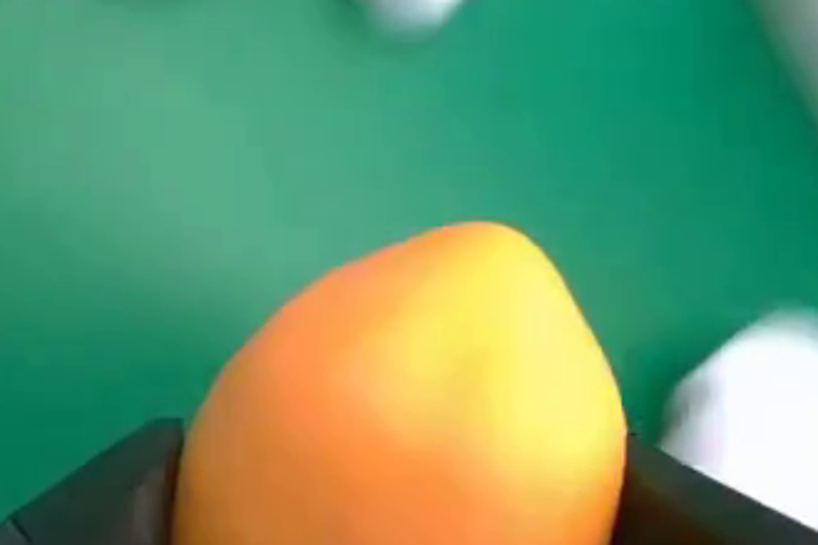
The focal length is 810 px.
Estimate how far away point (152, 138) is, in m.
0.205
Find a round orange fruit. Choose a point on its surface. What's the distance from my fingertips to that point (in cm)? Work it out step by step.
Where the fingertips would meet: at (407, 456), depth ≈ 10.9 cm
Round orange fruit: at (409, 439), depth ≈ 8.0 cm
Ahead = object depth − fingertip depth = 8.0 − 10.9 = -2.9 cm
Right of the fingertips ≈ -0.3 cm
Down from the fingertips ≈ -0.7 cm
Distance = √(ahead² + right² + down²) = √((-2.9)² + (-0.3)² + (-0.7)²) = 3.0 cm
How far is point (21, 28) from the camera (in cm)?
19.8
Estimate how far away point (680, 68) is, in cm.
24.1
